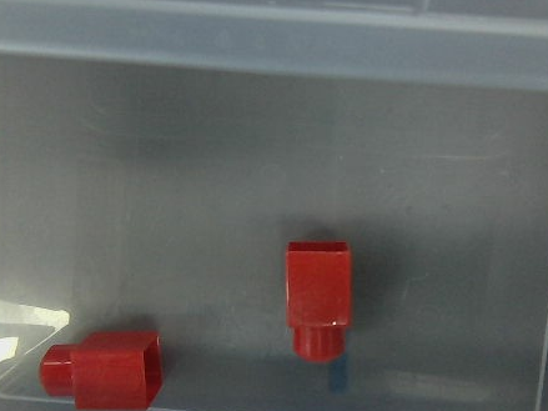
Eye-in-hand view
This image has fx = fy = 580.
Question: Determine whether pixel (61,109) is positioned at a distance of less than 4.8 in from the camera. Reply YES or NO.
Answer: NO.

Question: what is distance between pixel (478,181) and pixel (435,302)
[inches] Roughly is fine.
Answer: 3 in.

Question: In this picture, how far from the camera is pixel (120,330), in inches? Roughly is fine.
Answer: 12 in.

Question: What depth would a depth sensor at the camera report for pixel (137,91), in inches? Roughly is fine.
Answer: 12 in.

